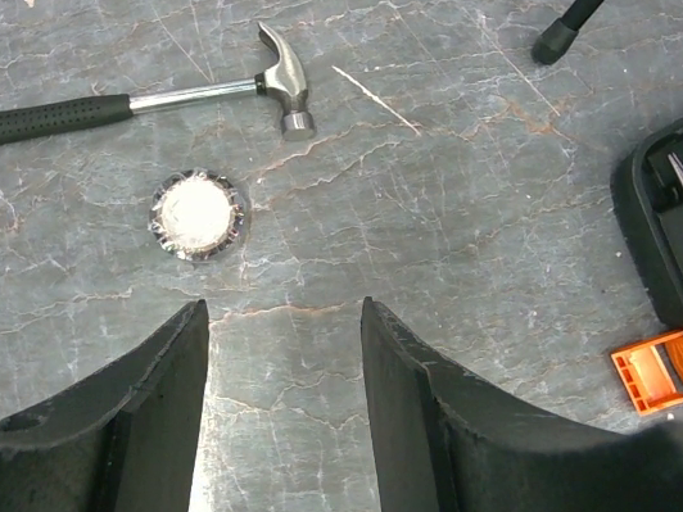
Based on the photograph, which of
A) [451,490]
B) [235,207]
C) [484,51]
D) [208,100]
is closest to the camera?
[451,490]

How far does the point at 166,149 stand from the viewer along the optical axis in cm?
32.9

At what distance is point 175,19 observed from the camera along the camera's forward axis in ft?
1.12

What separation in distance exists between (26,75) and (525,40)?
316mm

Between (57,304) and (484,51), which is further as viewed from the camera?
(484,51)

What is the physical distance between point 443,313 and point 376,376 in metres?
0.21

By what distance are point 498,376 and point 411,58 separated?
0.658ft

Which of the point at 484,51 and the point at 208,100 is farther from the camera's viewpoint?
the point at 484,51

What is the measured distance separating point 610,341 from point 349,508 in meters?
0.18

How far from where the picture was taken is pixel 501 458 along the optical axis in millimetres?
53

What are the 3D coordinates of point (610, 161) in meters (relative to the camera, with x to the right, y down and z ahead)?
(0.164, -0.059, 0.355)

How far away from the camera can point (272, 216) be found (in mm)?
329

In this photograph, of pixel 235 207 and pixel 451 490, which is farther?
pixel 235 207

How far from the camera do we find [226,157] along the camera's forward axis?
1.089 feet

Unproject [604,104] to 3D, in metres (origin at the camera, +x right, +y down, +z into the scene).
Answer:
(0.163, -0.095, 0.361)

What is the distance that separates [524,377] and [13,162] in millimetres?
328

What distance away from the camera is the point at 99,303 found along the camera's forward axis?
1.022 feet

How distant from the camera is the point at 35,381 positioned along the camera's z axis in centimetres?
30.1

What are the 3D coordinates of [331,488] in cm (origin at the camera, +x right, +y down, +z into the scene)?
(-0.6, 12.8, 30.9)

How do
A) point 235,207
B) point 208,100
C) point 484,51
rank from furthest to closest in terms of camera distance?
point 484,51 > point 208,100 > point 235,207

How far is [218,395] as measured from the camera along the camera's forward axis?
12.22 inches

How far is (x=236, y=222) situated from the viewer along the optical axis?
1.025 feet

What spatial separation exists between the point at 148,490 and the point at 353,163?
276 mm
